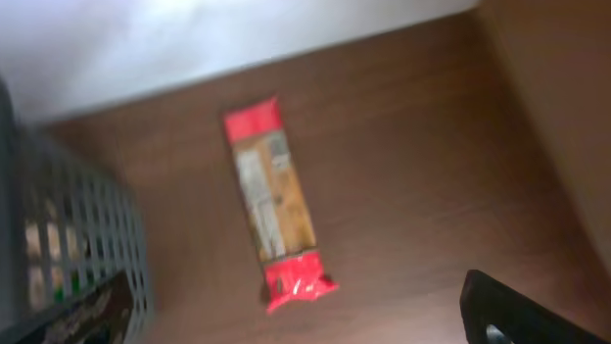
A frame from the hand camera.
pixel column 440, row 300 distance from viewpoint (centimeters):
44.4
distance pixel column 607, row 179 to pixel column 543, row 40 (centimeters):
21.0
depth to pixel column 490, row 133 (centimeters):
51.0
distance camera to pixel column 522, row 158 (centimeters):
49.8
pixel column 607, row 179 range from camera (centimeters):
42.3
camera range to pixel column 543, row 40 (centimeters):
45.8
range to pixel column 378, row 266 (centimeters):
45.6
